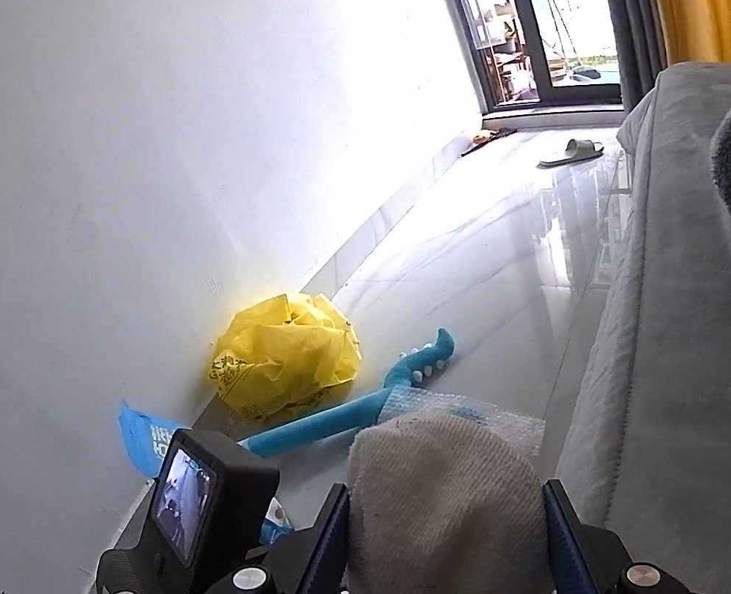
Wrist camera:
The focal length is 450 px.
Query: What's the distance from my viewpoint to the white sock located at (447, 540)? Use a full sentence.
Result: The depth of the white sock located at (447, 540) is 8.5 cm.
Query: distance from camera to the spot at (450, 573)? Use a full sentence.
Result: From the viewpoint of this photo, the spot at (450, 573) is 8.2 cm away.
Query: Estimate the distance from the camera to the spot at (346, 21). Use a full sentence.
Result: The camera depth at the spot at (346, 21) is 131.0 cm.
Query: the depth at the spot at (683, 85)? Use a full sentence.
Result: The z-distance from the camera to the spot at (683, 85) is 60.2 cm.
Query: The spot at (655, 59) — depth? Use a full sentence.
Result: The range from the camera to the spot at (655, 59) is 125.8 cm.
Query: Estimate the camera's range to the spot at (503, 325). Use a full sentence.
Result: The camera sees the spot at (503, 325) at a depth of 94.7 cm.
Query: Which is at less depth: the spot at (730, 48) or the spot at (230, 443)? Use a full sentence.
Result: Comparing the spot at (730, 48) with the spot at (230, 443), the nearer to the camera is the spot at (230, 443).
